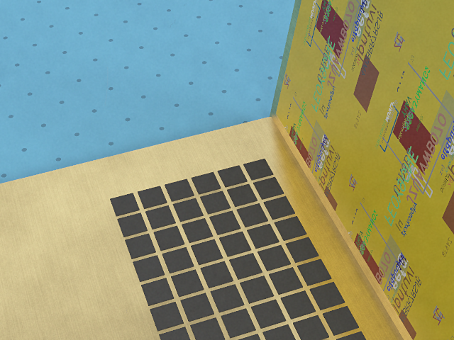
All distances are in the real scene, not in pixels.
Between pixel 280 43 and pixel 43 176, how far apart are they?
23.6 cm

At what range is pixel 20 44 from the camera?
715 millimetres

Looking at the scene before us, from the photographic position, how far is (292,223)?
0.558m

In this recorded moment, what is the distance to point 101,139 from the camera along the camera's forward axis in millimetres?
634

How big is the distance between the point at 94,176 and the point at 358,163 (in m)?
0.185

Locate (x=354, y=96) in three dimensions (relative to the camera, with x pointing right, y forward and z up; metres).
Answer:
(0.076, 0.511, 0.044)

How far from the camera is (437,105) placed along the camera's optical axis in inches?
17.04

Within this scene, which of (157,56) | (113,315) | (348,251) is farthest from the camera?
(157,56)

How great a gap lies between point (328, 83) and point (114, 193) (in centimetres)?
16.0

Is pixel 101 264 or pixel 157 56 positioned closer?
pixel 101 264

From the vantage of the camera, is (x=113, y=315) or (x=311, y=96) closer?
(x=113, y=315)

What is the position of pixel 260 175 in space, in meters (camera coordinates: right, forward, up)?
(0.023, 0.589, -0.004)

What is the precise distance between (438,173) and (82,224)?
0.237 metres

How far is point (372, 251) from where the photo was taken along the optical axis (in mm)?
515

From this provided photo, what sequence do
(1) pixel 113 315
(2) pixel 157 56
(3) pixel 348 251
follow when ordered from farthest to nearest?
(2) pixel 157 56
(3) pixel 348 251
(1) pixel 113 315

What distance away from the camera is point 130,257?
1.772 feet

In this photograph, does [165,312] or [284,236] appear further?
[284,236]

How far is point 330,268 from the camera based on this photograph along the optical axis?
533 millimetres

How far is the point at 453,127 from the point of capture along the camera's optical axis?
0.422m

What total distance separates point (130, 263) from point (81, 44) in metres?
0.247

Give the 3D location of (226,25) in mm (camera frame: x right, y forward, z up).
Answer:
(0, 732, 123)

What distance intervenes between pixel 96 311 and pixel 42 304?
33 mm

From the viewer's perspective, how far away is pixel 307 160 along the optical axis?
1.913ft
